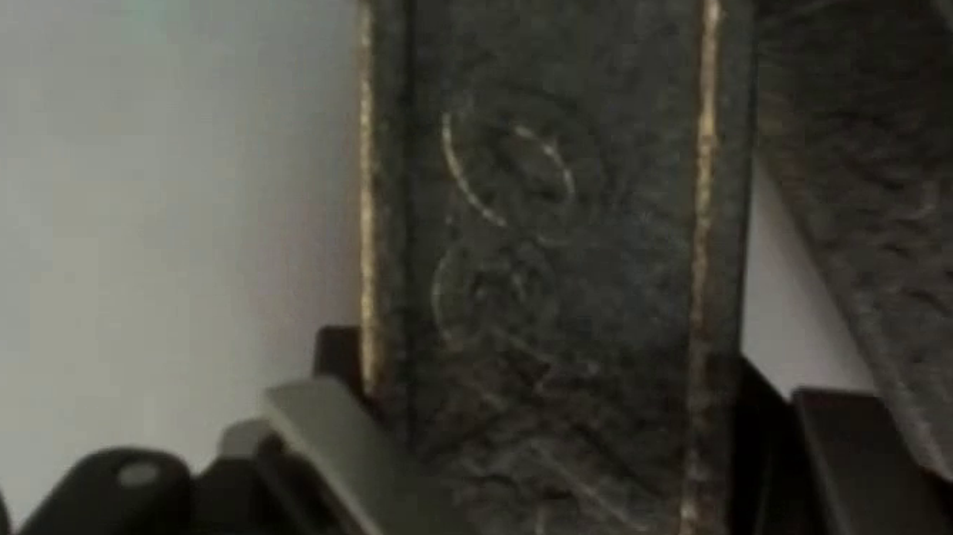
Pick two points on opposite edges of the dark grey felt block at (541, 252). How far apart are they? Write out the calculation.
True size ~ 4.8 cm
Opposite edges: (363, 252), (744, 252)
Size in pixels = 744 - 363 = 381 px
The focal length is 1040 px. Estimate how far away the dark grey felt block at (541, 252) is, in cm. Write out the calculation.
Depth = focal length * true size / size in pixels = 1040 * 4.8 / 381 = 13.1 cm
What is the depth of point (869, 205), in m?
0.182
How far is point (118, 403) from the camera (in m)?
0.173
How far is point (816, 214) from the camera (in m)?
0.193
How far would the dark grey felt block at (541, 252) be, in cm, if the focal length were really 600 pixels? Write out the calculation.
Depth = focal length * true size / size in pixels = 600 * 4.8 / 381 = 7.6 cm
